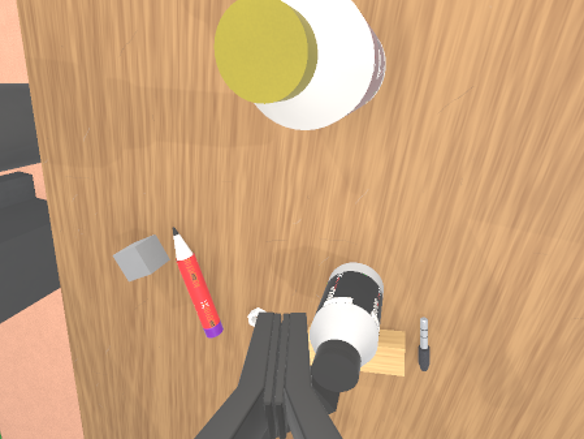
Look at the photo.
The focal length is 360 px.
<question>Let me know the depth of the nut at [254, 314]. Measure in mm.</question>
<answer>The camera is 341 millimetres from the nut at [254, 314].</answer>
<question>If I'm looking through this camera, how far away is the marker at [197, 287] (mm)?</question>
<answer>Maybe 340 millimetres.</answer>
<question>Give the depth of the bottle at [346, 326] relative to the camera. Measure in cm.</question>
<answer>Somewhere near 23.1 centimetres.</answer>
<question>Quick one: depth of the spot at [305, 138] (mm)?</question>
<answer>About 274 millimetres from the camera.</answer>
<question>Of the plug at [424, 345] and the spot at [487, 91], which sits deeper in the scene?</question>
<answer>I think the plug at [424, 345].</answer>
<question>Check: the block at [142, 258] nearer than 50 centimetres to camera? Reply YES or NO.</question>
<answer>YES</answer>
